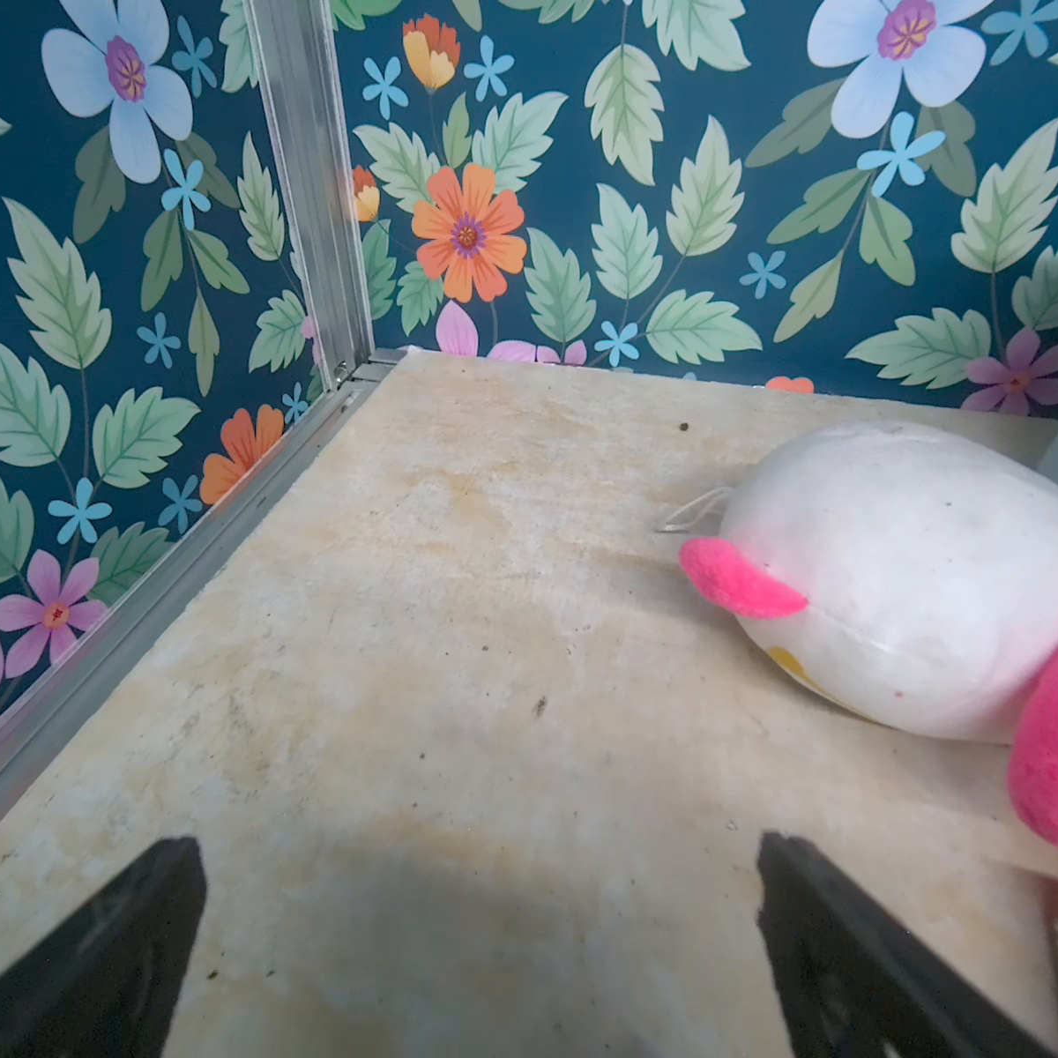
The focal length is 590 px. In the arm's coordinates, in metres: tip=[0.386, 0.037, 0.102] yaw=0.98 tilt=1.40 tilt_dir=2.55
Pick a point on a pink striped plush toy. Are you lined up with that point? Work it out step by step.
Pink striped plush toy: at (936, 589)
Where the gripper would land, going straight down: (497, 1049)
Error right in the image ≈ 0.121 m
Error up in the image ≈ 0.073 m
Image right, in the arm's axes = (cos(yaw), sin(yaw)) = (cos(0.98), sin(0.98)) = (0.557, 0.830)
Image up, in the arm's axes = (-sin(yaw), cos(yaw)) = (-0.830, 0.557)
Move = error right * image right + error up * image up = 0.121 * (0.557, 0.830) + 0.073 * (-0.830, 0.557) = (0.007, 0.141) m
Goal = tip + move = (0.386, 0.037) + (0.007, 0.141) = (0.393, 0.178) m
Distance to move = sqrt(0.007^2 + 0.141^2) = 0.141 m
Lined up (within 0.02 m)? 0.141 >= 0.02, so no
